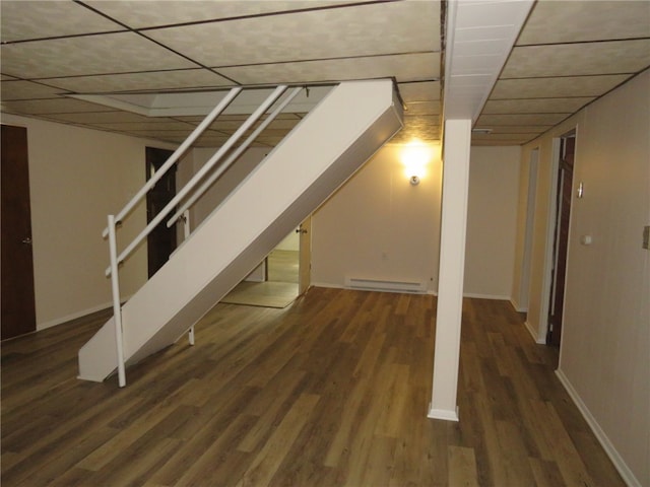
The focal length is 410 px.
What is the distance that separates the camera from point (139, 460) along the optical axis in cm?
238

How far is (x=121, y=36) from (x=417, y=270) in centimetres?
532

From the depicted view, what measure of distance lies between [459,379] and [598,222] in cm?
162

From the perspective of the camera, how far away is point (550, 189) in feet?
14.0

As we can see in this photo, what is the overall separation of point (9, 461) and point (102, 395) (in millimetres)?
798

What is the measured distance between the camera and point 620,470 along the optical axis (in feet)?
7.54

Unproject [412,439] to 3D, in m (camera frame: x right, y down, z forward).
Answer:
(0.56, 1.25, 2.62)

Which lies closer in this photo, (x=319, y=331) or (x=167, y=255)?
(x=319, y=331)

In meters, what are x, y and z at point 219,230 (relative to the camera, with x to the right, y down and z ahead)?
(-0.75, -0.09, 2.94)

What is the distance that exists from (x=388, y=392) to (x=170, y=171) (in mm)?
4827

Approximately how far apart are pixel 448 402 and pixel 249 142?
2.37 metres

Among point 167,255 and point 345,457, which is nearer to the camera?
point 345,457

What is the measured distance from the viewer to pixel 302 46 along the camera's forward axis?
2.00 m

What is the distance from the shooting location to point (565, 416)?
2.90m

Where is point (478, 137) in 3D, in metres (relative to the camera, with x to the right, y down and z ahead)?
(1.84, -1.27, 4.93)

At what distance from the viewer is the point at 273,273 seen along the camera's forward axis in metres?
8.05

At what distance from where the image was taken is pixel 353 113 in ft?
8.45

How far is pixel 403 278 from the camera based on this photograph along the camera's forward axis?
6.54 m

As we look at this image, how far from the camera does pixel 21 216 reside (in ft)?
13.8

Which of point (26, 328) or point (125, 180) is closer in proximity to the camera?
point (26, 328)

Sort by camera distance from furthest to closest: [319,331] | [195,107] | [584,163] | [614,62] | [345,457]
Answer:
1. [319,331]
2. [195,107]
3. [584,163]
4. [345,457]
5. [614,62]

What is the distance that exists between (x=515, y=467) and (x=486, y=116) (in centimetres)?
266

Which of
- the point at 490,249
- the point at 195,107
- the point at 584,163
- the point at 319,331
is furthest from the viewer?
the point at 490,249
